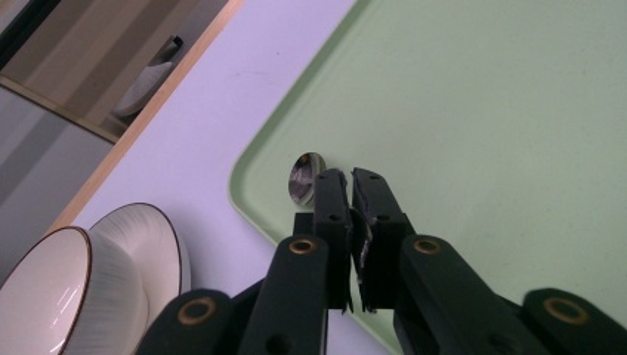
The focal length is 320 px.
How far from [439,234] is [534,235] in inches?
1.64

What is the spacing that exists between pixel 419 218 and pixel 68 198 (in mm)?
1419

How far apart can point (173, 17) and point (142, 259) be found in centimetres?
131.6

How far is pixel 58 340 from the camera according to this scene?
230mm

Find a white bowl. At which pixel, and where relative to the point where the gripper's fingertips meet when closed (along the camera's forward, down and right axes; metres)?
(37, 295), offset (0.119, 0.078, -0.211)

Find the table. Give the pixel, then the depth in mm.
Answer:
[222,95], 335 mm

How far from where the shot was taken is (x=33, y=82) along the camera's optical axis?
103.8 centimetres

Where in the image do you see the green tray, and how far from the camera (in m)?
[518, 111], 0.176 m

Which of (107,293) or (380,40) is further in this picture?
(380,40)

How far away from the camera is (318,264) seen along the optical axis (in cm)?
6.7

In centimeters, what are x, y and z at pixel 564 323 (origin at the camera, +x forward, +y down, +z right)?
(5.3, 2.4, 4.2)

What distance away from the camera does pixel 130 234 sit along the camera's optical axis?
28.1cm

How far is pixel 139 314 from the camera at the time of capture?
21.3 cm

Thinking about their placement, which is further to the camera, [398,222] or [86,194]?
[86,194]

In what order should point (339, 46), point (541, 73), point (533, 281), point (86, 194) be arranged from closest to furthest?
point (533, 281) → point (541, 73) → point (339, 46) → point (86, 194)

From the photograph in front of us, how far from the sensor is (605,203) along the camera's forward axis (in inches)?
5.51

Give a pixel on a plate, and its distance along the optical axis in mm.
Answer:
(158, 247), 262 mm

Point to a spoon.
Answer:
(306, 178)

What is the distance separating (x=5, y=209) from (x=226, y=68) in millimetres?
1228

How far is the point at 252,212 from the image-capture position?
9.33 inches

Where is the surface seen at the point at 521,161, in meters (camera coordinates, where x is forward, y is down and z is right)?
(0.164, -0.008, 0.107)

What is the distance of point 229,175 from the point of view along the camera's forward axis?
25.1 centimetres
